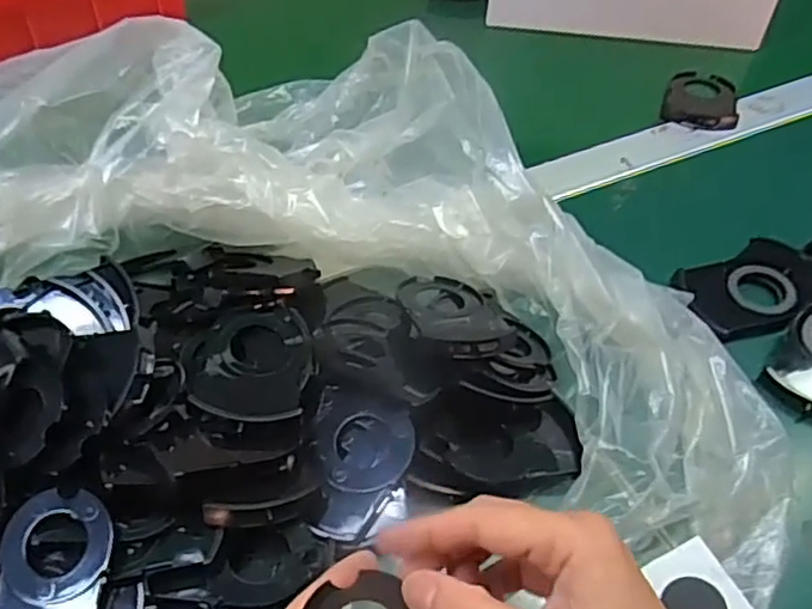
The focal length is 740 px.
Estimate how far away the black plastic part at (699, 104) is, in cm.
60.8
